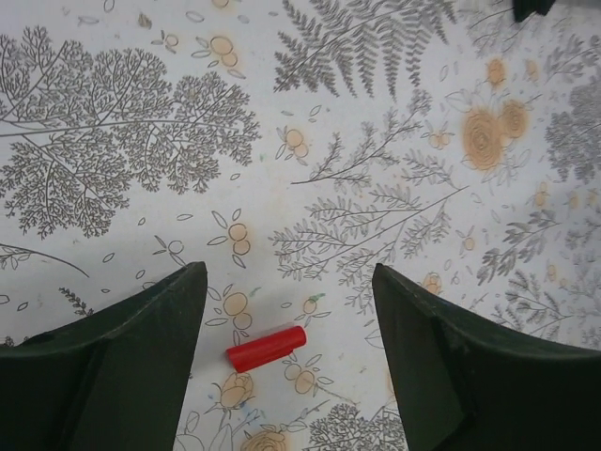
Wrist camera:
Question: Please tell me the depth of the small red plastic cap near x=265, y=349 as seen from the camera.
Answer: Somewhere near 18.6 centimeters.

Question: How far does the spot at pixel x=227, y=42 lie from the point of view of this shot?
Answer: The camera is 18.9 centimeters from the spot at pixel x=227, y=42.

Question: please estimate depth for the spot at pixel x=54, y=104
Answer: Roughly 15.7 centimeters.

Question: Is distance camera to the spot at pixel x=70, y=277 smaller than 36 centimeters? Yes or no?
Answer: yes

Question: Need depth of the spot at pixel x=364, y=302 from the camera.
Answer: 22.2 centimeters.

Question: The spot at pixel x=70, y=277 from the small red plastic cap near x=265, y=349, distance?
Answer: Around 9.5 centimeters.

